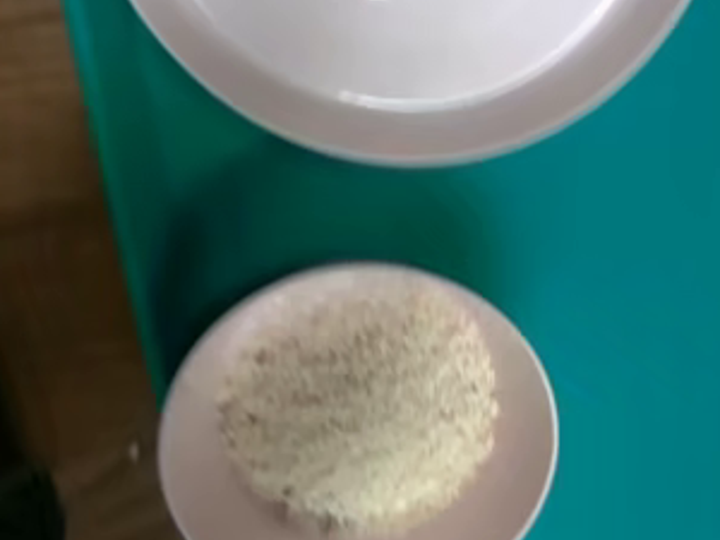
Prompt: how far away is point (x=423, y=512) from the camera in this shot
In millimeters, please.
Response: 273 mm

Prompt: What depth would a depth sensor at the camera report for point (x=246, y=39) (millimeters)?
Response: 236 mm

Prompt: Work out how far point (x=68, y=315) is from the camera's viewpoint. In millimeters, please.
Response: 269 mm

